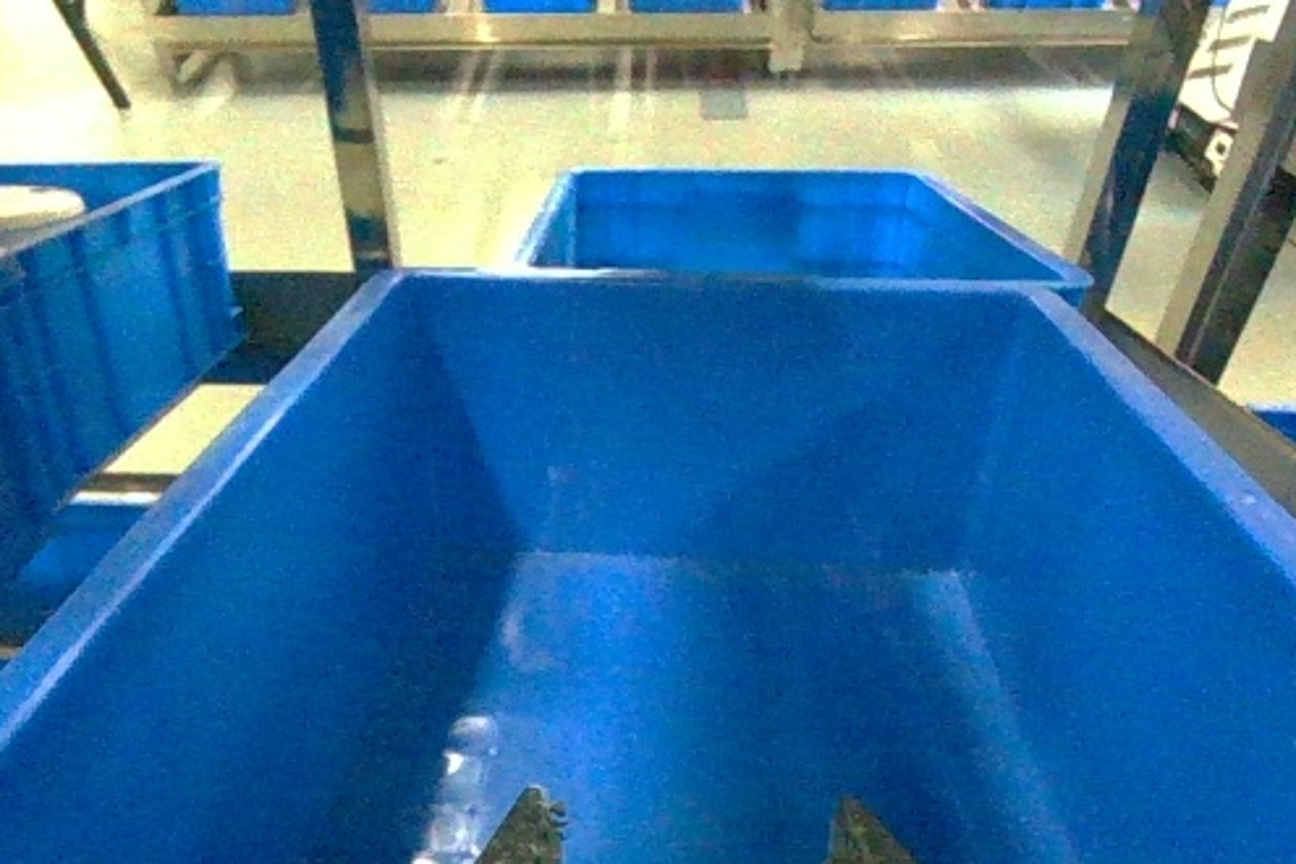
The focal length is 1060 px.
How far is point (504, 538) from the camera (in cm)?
63.8
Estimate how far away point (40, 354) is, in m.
0.646
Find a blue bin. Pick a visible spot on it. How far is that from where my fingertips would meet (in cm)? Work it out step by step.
Where the fingertips would meet: pixel (682, 830), depth ~ 10.1 cm
Blue bin: pixel (849, 223), depth ~ 94.1 cm
Ahead = object depth - fingertip depth = 94.1 - 10.1 = 84.0 cm
Right of the fingertips ~ 22.4 cm
Down from the fingertips ~ -35.2 cm
Total distance = sqrt(ahead**2 + right**2 + down**2) = sqrt(84.0**2 + 22.4**2 + (-35.2)**2) = 93.8 cm
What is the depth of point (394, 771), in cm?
48.6
